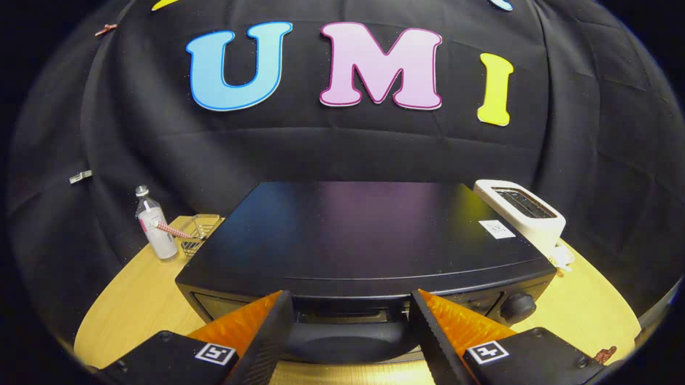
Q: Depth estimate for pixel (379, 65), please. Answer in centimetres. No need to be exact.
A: It's about 58 cm away.
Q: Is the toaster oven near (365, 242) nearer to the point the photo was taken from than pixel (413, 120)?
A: yes
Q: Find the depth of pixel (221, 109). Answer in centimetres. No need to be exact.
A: That's 58 cm.
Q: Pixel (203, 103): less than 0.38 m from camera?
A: no
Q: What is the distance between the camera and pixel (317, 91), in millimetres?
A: 601 mm.
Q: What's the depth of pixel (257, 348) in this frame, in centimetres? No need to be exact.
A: Its depth is about 7 cm.
